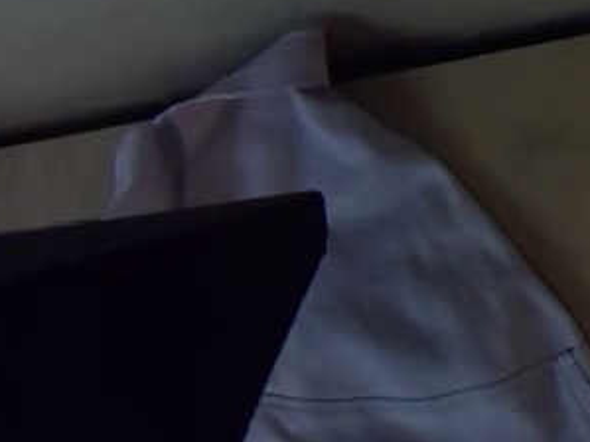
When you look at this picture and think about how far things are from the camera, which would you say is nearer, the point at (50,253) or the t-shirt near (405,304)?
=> The point at (50,253)
